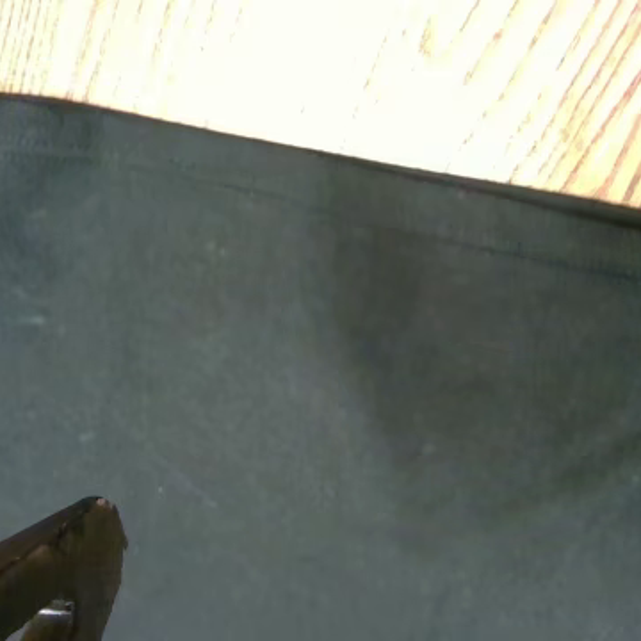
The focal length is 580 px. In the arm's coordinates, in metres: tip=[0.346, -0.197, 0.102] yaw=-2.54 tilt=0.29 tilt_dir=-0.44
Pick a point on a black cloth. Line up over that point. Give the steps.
Black cloth: pixel (392, 376)
Going straight down, the gripper lands at: (439, 363)
Error right in the image: about -0.017 m
Error up in the image: about -0.005 m
Image right, in the arm's axes = (cos(yaw), sin(yaw)) = (cos(-2.54), sin(-2.54)) = (-0.824, -0.566)
Image up, in the arm's axes = (-sin(yaw), cos(yaw)) = (0.566, -0.824)
Move = error right * image right + error up * image up = -0.017 * (-0.824, -0.566) + (-0.005) * (0.566, -0.824) = (0.011, 0.014) m
Goal = tip + move = (0.346, -0.197) + (0.011, 0.014) = (0.357, -0.183) m
Length of the move = sqrt(0.011^2 + 0.014^2) = 0.018 m
Already lined up (within 0.02 m)? 0.018 < 0.02, so yes
